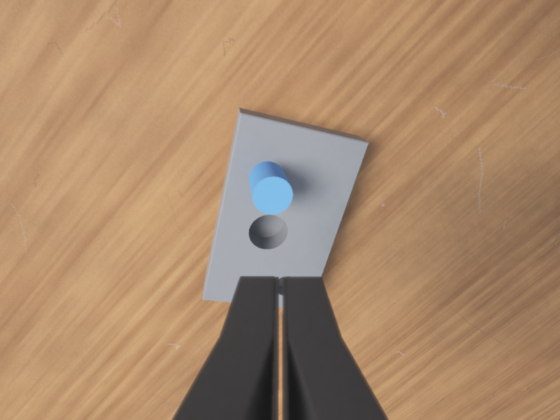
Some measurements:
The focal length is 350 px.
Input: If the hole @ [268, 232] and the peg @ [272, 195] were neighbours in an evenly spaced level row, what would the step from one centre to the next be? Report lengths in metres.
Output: ~0.024 m
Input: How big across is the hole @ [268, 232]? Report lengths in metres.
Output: ~0.017 m
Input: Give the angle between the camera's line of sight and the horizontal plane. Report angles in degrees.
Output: ~63°
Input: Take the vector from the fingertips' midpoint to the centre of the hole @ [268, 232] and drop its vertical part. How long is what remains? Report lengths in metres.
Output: ~0.015 m
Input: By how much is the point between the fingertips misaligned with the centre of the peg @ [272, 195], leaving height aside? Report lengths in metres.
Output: ~0.011 m
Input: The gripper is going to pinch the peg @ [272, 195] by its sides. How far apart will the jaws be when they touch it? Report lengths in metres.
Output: ~0.014 m
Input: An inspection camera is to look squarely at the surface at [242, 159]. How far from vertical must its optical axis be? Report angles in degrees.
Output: ~0°
